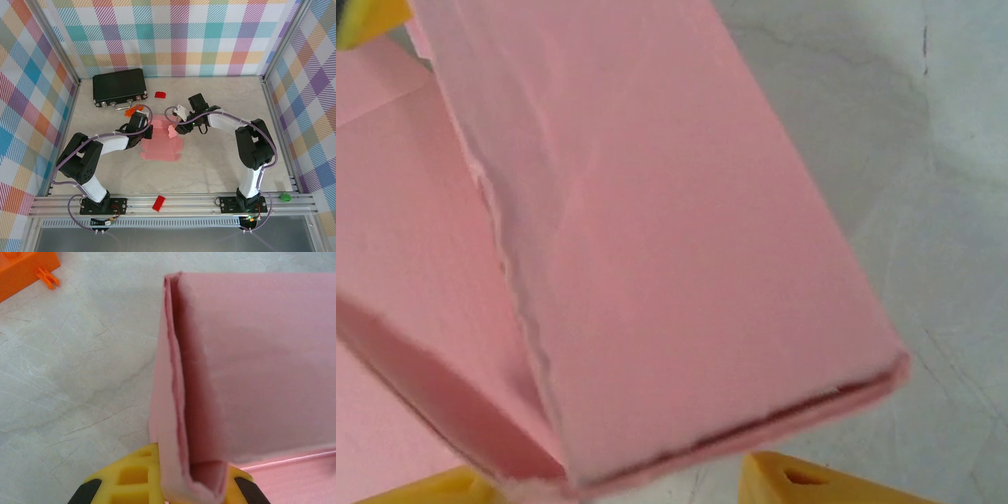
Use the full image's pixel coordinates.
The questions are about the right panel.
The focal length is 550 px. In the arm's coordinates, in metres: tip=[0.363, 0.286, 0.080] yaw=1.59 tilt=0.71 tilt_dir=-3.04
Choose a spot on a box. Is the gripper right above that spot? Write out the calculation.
Box: at (639, 222)
Where the gripper would land: (628, 485)
Gap right in the picture ≈ 0.004 m
Gap up in the picture ≈ 0.035 m
Picture right, in the arm's axes = (cos(yaw), sin(yaw)) = (cos(1.59), sin(1.59)) = (-0.019, 1.000)
Picture up, in the arm's axes = (-sin(yaw), cos(yaw)) = (-1.000, -0.019)
Move = gap right × picture right + gap up × picture up = 0.004 × (-0.019, 1.000) + 0.035 × (-1.000, -0.019) = (-0.035, 0.003) m
New position = tip + move = (0.363, 0.286) + (-0.035, 0.003) = (0.328, 0.289) m
Distance to move = √((-0.035)² + 0.003²) = 0.035 m
Lined up (within 0.02 m)? 0.035 ≥ 0.02, so no
